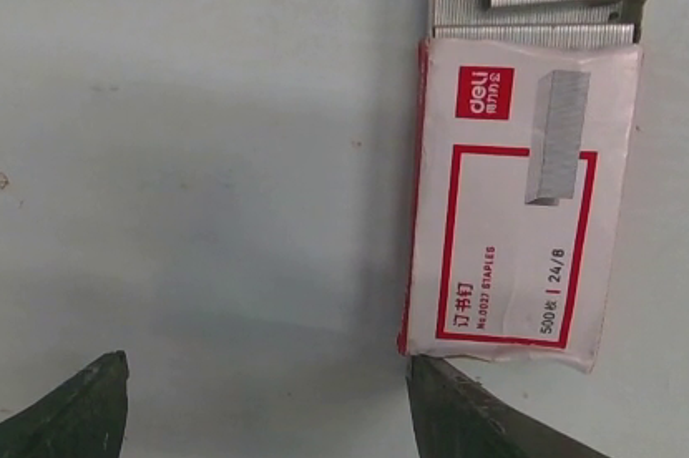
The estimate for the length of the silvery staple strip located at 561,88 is 2.6 cm.
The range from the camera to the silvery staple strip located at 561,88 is 12.0 cm.
